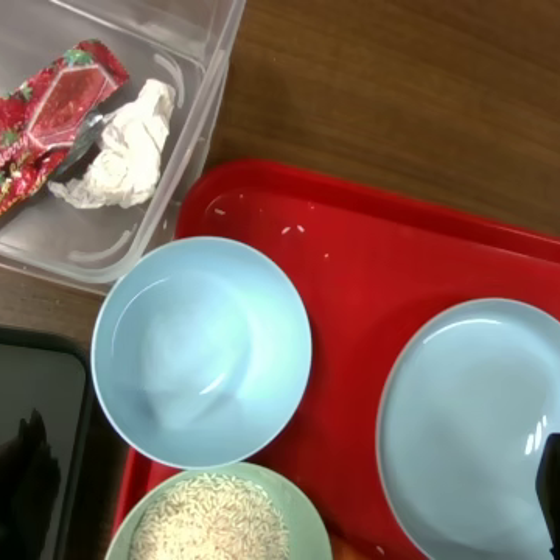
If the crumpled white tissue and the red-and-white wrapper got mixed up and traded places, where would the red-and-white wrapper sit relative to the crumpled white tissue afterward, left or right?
right

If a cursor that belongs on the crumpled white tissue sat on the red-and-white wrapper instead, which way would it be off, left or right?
left

